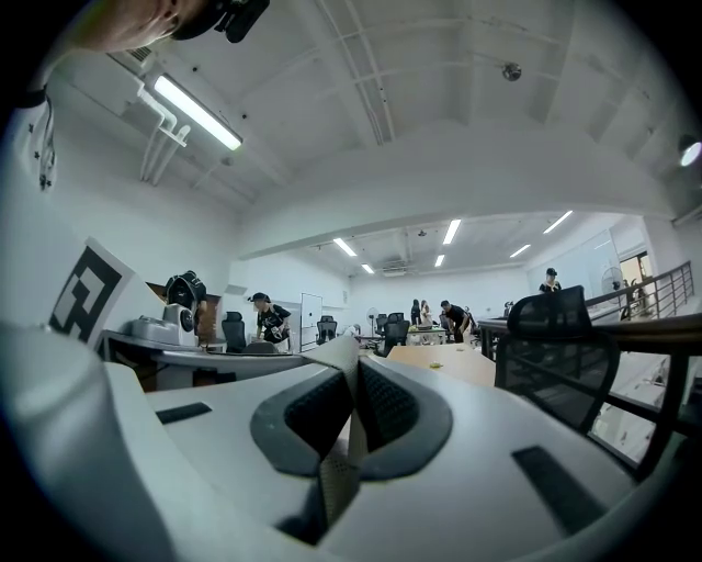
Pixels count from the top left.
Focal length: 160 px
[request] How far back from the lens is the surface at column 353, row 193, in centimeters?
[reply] 203
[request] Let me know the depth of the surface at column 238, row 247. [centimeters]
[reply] 278
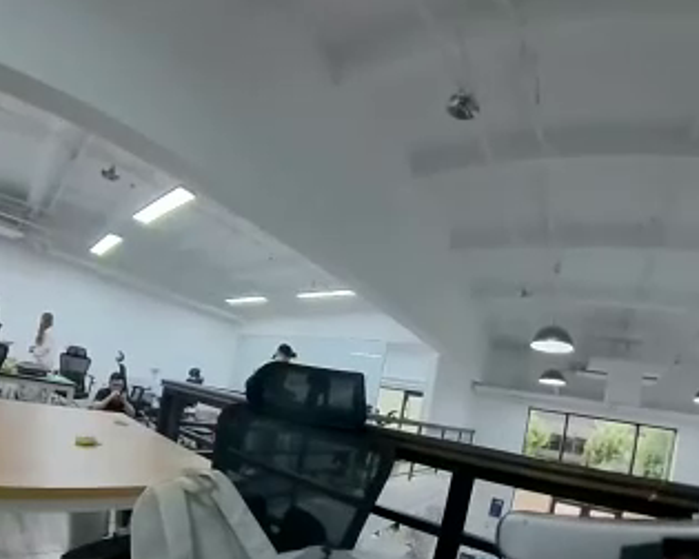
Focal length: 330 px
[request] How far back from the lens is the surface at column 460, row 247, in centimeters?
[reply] 507
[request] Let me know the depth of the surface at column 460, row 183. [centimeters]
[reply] 397
